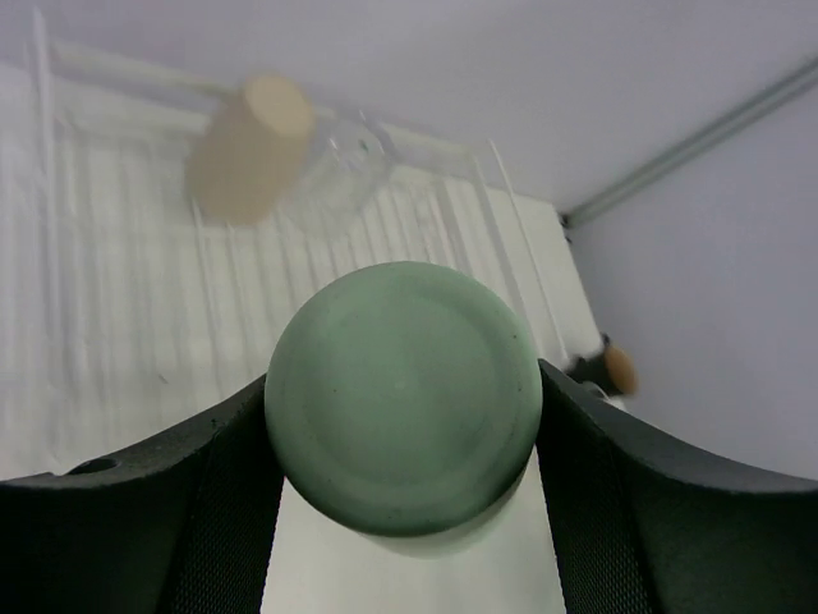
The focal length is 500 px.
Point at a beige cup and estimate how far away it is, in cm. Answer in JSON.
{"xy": [248, 159], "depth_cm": 35.5}
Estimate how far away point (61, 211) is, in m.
0.386
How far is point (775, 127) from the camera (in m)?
0.677
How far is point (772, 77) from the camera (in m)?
0.627
